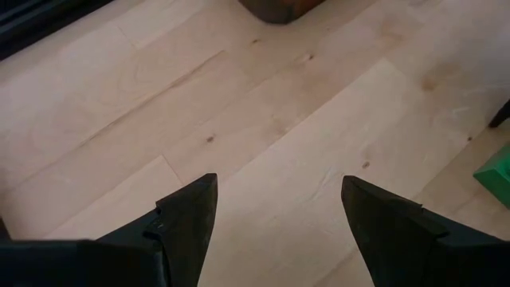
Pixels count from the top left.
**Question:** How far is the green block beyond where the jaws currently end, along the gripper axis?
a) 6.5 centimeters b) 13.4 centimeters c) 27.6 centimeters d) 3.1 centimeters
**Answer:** a) 6.5 centimeters

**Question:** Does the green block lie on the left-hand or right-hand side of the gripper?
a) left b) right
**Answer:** b) right

